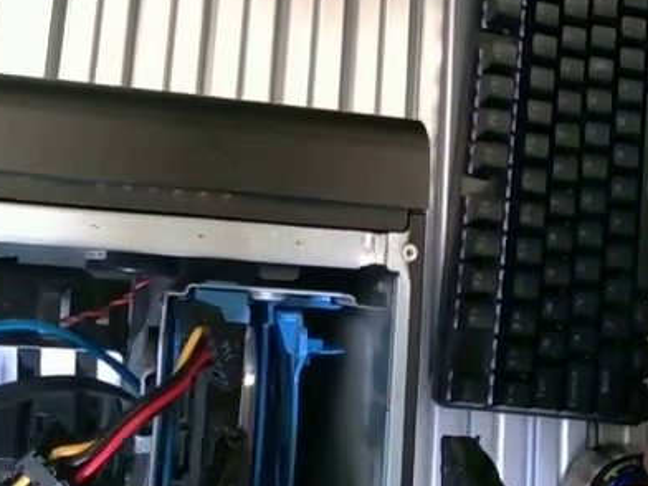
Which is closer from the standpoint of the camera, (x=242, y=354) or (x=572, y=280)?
(x=242, y=354)

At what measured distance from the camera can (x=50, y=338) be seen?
0.23 metres

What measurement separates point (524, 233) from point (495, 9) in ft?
0.41

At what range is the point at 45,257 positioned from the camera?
0.23 m

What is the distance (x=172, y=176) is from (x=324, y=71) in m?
0.21

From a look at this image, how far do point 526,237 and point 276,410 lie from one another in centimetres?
18.8

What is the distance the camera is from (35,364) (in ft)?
0.78

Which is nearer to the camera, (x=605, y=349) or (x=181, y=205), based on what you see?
(x=181, y=205)

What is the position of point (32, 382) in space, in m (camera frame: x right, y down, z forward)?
(-0.095, 0.045, 0.209)

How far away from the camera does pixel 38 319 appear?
0.23m

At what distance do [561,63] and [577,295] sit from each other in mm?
129

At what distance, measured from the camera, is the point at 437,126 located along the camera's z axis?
384 millimetres

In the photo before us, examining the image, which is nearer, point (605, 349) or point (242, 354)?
point (242, 354)

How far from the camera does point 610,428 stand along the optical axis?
393 mm

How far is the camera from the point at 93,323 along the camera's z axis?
238 mm

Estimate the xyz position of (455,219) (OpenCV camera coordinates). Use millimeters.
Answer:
(73, -14, 368)

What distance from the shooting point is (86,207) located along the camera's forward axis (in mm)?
177

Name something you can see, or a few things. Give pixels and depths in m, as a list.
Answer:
- disk [291,448]: 0.221 m
- keyboard [576,101]: 0.366 m
